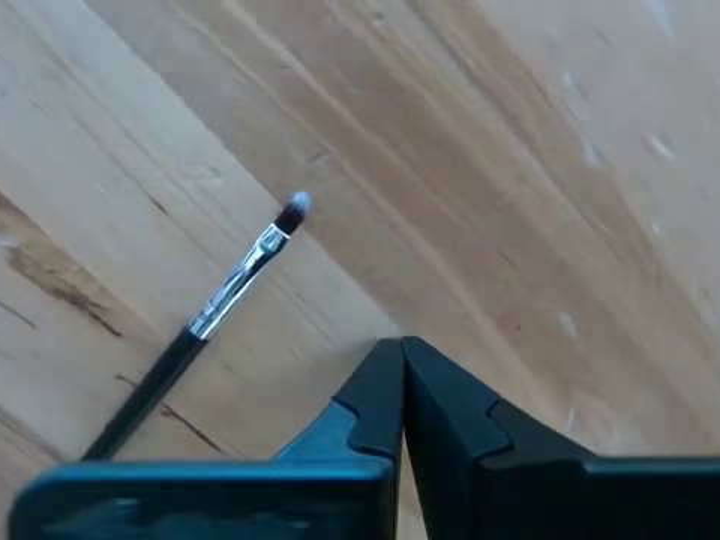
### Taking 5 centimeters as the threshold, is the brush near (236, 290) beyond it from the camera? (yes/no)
yes

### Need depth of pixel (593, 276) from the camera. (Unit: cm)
around 10.4 centimeters

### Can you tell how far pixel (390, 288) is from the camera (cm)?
around 10.7 centimeters

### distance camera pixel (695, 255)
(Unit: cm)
around 10.2 centimeters

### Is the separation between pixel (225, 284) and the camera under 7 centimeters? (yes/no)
no

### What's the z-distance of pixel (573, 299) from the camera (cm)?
around 10.6 centimeters

